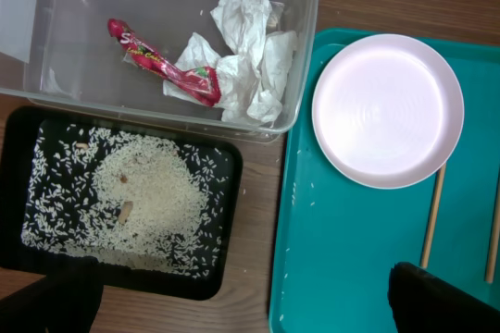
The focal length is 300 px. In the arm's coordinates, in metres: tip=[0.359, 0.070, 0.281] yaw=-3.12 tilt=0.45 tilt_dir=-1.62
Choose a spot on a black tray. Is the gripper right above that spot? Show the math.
Black tray: at (12, 255)
Spot straight below the gripper: (238, 192)
Error right in the image ≈ -0.281 m
Error up in the image ≈ -0.081 m
Image right, in the arm's axes = (cos(yaw), sin(yaw)) = (cos(-3.12), sin(-3.12)) = (-1.000, -0.022)
Image up, in the arm's axes = (-sin(yaw), cos(yaw)) = (0.022, -1.000)
Move = error right · image right + error up · image up = -0.281 · (-1.000, -0.022) + (-0.081) · (0.022, -1.000) = (0.279, 0.087) m
Target = tip + move = (0.359, 0.070) + (0.279, 0.087) = (0.638, 0.157) m
Length of the move = √(0.279² + 0.087²) = 0.292 m
Lined up (within 0.02 m)? 0.292 ≥ 0.02, so no
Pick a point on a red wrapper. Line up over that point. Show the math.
Red wrapper: at (195, 80)
Spot straight below the gripper: (238, 192)
Error right in the image ≈ -0.050 m
Error up in the image ≈ 0.131 m
Image right, in the arm's axes = (cos(yaw), sin(yaw)) = (cos(-3.12), sin(-3.12)) = (-1.000, -0.022)
Image up, in the arm's axes = (-sin(yaw), cos(yaw)) = (0.022, -1.000)
Move = error right · image right + error up · image up = -0.050 · (-1.000, -0.022) + 0.131 · (0.022, -1.000) = (0.053, -0.130) m
Target = tip + move = (0.359, 0.070) + (0.053, -0.130) = (0.412, -0.060) m
Length of the move = √(0.053² + (-0.130)²) = 0.140 m
Lined up to begin with (within 0.02 m)? 0.140 ≥ 0.02, so no
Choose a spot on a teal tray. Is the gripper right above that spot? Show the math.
Teal tray: at (348, 235)
Spot straight below the gripper: (238, 192)
Error right in the image ≈ 0.142 m
Error up in the image ≈ -0.054 m
Image right, in the arm's axes = (cos(yaw), sin(yaw)) = (cos(-3.12), sin(-3.12)) = (-1.000, -0.022)
Image up, in the arm's axes = (-sin(yaw), cos(yaw)) = (0.022, -1.000)
Move = error right · image right + error up · image up = 0.142 · (-1.000, -0.022) + (-0.054) · (0.022, -1.000) = (-0.143, 0.051) m
Target = tip + move = (0.359, 0.070) + (-0.143, 0.051) = (0.216, 0.121) m
Length of the move = √((-0.143)² + 0.051²) = 0.152 m
Lined up (within 0.02 m)? 0.152 ≥ 0.02, so no
